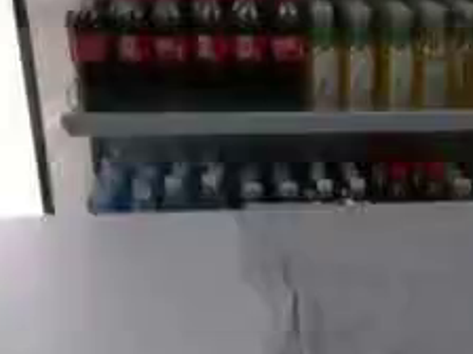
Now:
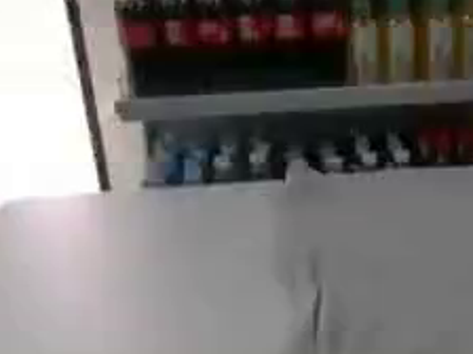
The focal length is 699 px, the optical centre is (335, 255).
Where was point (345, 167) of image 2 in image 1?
[300, 192]
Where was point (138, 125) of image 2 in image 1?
[85, 140]
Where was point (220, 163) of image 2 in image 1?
[171, 183]
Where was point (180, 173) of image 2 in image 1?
[128, 193]
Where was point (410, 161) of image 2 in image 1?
[366, 188]
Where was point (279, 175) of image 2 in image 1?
[232, 199]
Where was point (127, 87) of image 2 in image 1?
[76, 101]
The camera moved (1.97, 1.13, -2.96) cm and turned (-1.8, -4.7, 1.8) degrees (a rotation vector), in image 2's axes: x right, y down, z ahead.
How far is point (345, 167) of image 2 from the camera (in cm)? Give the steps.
Same point in image 1: (300, 192)
Lens distortion: small
Corrected for the turn = (300, 192) rotated by (1.8, 4.7, -1.8) degrees = (355, 170)
Parallax in x = 355 - 345 = 10 px
Pixels from centre = 355 - 335 = 20 px
Depth = (focal length * move right - pixels from centre * move ahead) / parallax = (699 * 1.97 - 20 * (-2.96)) / 10 = (1377.03 - (-59.2)) / 10 = 1436.23 / 10 = 143.6 cm
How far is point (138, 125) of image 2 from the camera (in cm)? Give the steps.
Same point in image 1: (85, 140)
Lens distortion: small
Corrected for the turn = (85, 140) rotated by (1.8, 4.7, -1.8) degrees = (143, 127)
Parallax in x = 143 - 138 = 5 px, too small to triangulate
Depth ≈ 166.9 cm
